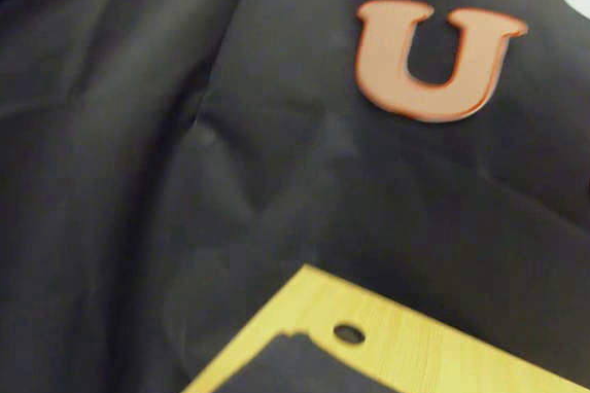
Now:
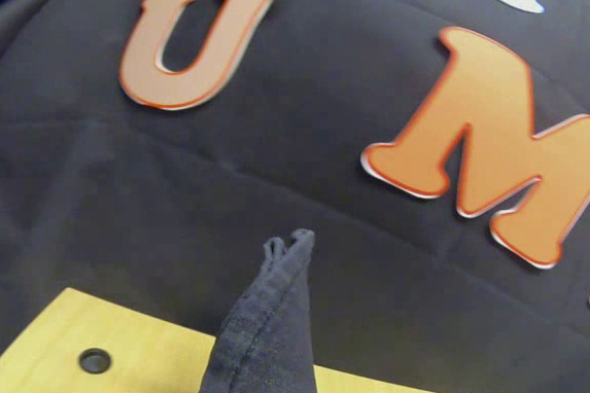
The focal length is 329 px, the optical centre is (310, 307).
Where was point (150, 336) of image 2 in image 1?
[393, 317]
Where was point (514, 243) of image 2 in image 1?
out of view
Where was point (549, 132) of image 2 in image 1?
out of view
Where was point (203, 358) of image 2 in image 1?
[442, 343]
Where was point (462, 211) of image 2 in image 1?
out of view
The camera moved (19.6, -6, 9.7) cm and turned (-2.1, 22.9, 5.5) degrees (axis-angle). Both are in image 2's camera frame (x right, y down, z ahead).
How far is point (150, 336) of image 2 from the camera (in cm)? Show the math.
Same point in image 1: (393, 317)
Lens distortion: too large to triangulate
Depth by eye ≈ 54.1 cm
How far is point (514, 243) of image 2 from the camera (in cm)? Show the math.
Same point in image 1: out of view, so can't triangulate
Depth by eye ≈ 43.9 cm
